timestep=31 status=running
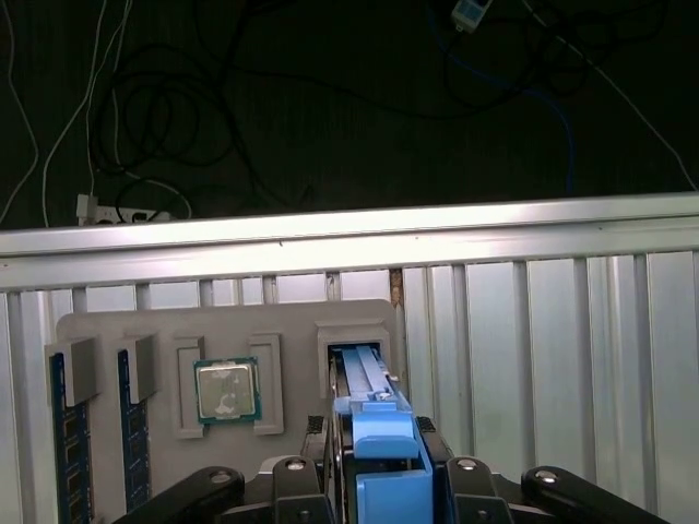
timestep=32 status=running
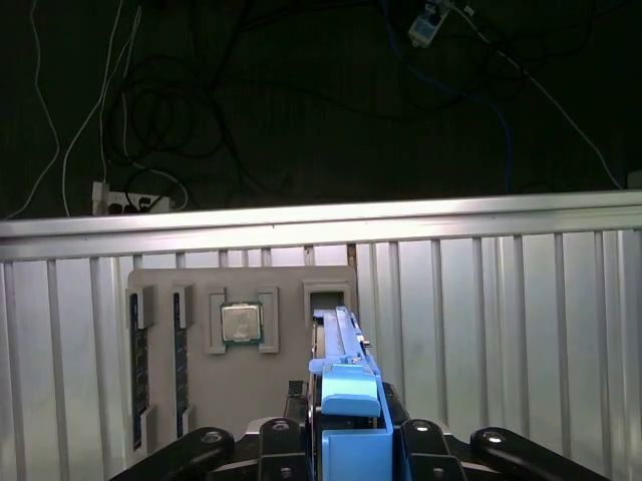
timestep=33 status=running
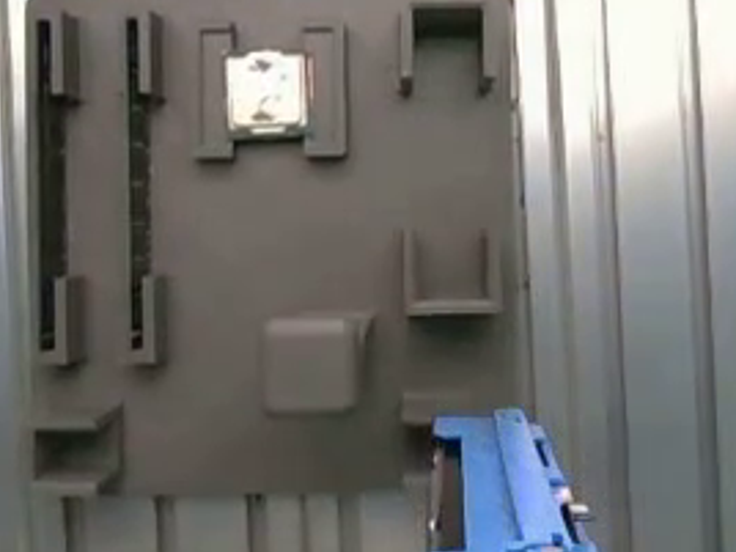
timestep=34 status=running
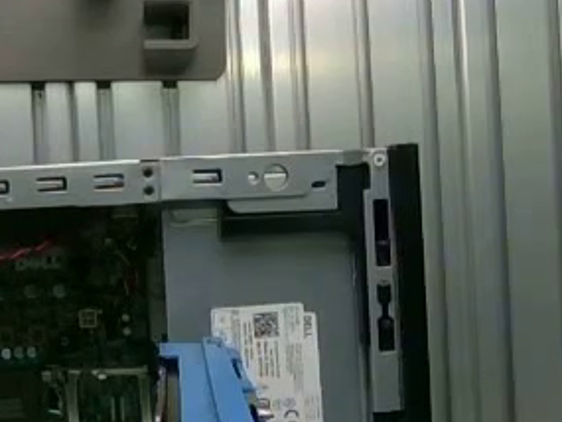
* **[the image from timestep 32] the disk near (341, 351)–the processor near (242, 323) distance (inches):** 7.9
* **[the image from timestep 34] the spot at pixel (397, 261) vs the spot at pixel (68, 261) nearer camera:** spot at pixel (397, 261)
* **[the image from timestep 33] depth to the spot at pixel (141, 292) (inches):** 18.2
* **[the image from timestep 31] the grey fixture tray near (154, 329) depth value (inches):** 10.2
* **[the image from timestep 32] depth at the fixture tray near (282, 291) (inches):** 14.2
